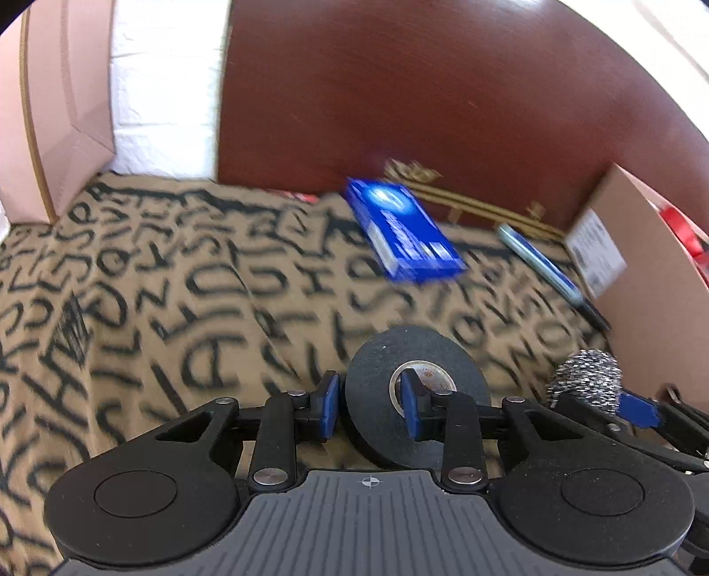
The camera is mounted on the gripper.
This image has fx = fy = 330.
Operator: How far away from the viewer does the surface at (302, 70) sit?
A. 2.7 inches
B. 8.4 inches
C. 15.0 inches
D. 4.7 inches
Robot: B.
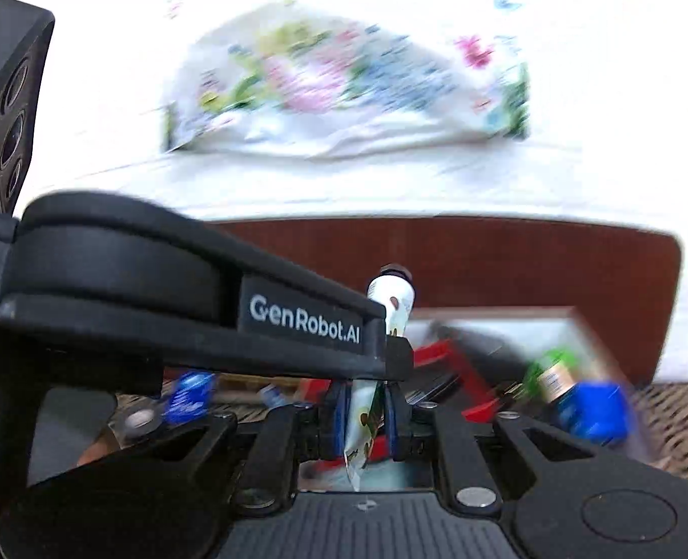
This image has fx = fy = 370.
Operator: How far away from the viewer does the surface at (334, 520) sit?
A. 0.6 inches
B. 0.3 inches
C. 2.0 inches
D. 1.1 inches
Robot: C.
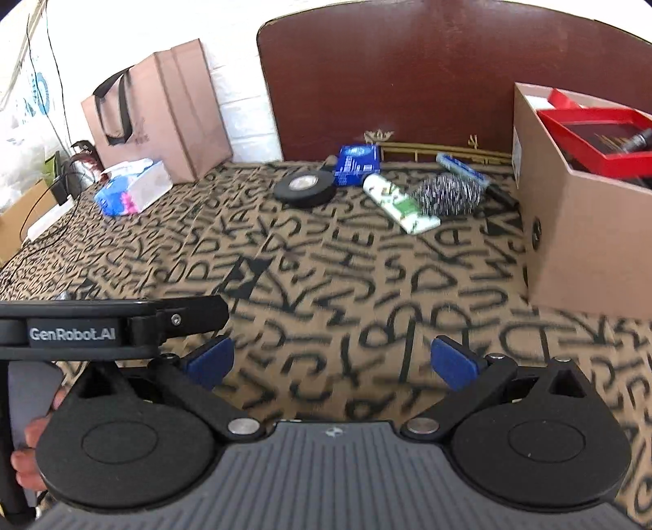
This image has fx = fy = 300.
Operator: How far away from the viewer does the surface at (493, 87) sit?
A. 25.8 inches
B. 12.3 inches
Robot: B.
